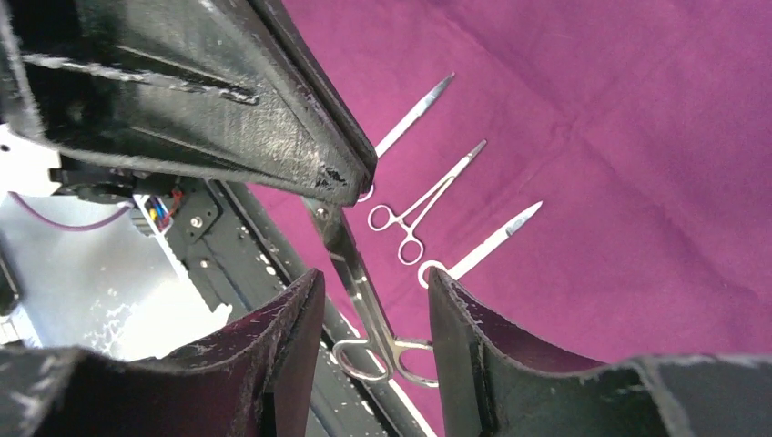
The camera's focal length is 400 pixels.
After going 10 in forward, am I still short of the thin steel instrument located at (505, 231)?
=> No
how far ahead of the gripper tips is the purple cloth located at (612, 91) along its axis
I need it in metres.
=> 0.208 m more.
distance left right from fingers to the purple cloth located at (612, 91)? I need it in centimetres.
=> Best guess: 19.1 cm to the right.
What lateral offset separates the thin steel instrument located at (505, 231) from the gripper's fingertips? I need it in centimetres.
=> Probably 11.3 cm to the right.
